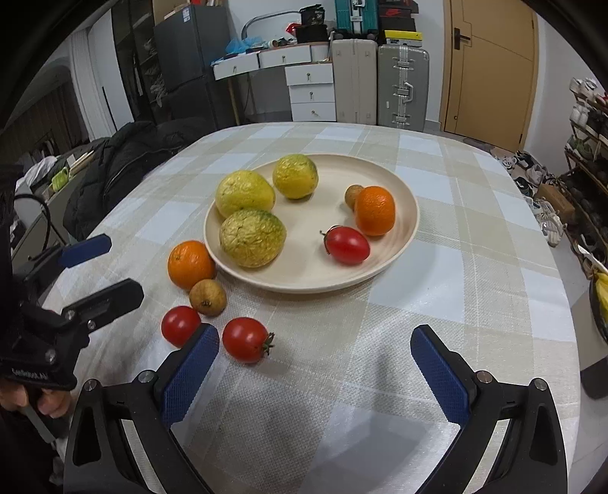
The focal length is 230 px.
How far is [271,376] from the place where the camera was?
5.45 inches

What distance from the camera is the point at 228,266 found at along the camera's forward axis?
0.579ft

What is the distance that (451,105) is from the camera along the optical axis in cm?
148.8

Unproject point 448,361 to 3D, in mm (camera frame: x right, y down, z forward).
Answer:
(52, 38, 74)

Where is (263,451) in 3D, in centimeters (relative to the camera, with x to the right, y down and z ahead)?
(-3.1, 11.5, 10.5)

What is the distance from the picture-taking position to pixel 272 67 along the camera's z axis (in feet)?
4.856

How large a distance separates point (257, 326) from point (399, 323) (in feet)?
0.321

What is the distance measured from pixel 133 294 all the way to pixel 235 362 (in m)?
0.083

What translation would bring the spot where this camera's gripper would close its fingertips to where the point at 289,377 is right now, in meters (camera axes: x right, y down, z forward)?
(-0.018, 0.038, 0.009)

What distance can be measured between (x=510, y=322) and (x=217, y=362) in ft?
0.768

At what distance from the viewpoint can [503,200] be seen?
24.2cm

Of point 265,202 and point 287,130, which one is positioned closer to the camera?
point 265,202

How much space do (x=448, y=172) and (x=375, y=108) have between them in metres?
1.529

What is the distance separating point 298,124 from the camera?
0.481 meters

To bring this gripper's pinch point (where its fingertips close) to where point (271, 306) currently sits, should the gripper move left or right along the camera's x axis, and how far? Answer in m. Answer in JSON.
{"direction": "left", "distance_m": 0.034}

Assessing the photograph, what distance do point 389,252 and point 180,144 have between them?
90.6 centimetres

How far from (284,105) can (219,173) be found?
198.9 centimetres

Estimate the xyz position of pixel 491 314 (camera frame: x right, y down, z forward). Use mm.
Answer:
(144, 42, 148)

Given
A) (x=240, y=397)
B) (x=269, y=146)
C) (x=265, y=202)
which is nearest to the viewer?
(x=240, y=397)

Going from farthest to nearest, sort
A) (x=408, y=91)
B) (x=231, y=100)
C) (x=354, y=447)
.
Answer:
(x=231, y=100)
(x=408, y=91)
(x=354, y=447)

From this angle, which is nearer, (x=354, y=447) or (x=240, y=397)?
(x=354, y=447)

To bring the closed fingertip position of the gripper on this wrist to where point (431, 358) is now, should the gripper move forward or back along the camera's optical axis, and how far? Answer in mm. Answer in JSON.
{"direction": "back", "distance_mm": 45}

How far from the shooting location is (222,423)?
0.117m

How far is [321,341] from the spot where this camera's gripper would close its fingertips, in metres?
0.030

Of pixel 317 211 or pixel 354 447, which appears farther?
pixel 317 211

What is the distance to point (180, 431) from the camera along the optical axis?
11.0 cm

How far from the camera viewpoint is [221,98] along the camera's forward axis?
1.621m
